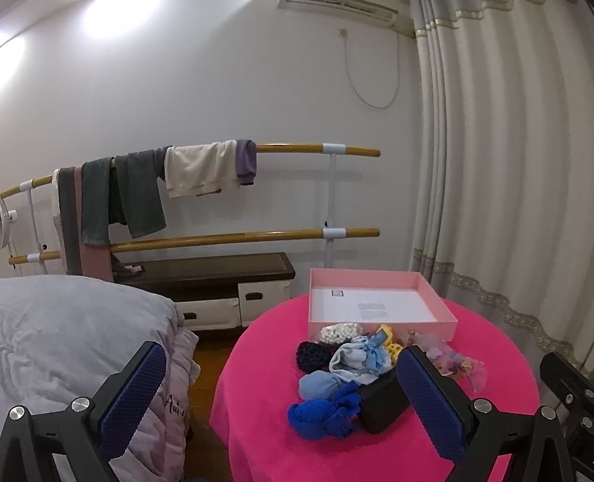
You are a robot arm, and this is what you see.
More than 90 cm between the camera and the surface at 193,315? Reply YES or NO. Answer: YES
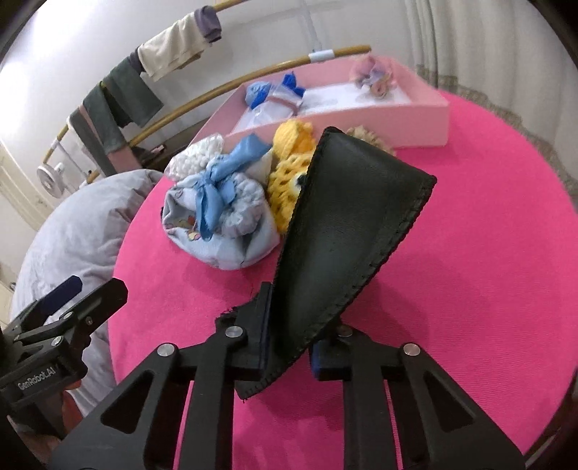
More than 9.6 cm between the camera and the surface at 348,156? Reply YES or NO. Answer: NO
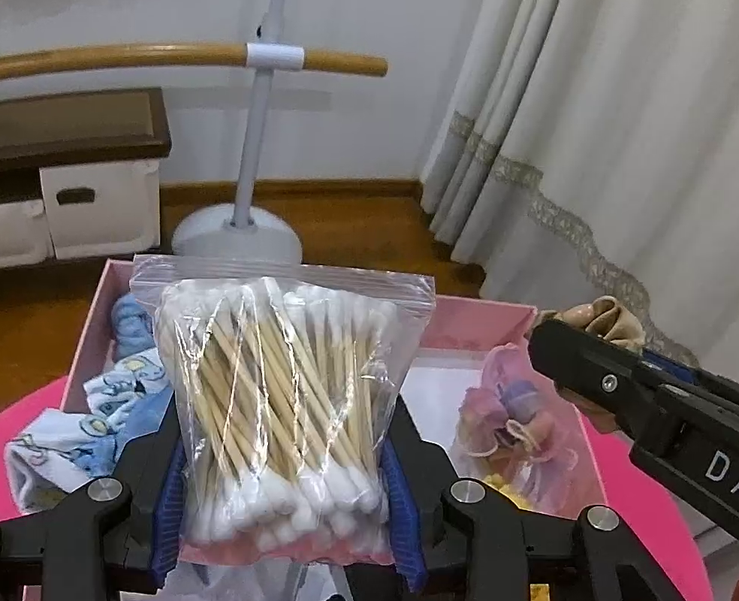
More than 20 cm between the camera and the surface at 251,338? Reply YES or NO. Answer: NO
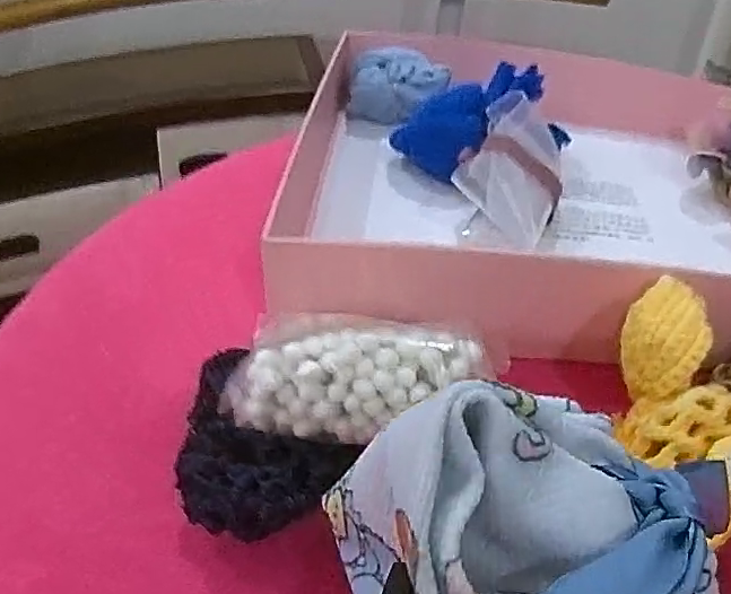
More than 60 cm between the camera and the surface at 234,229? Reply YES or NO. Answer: NO
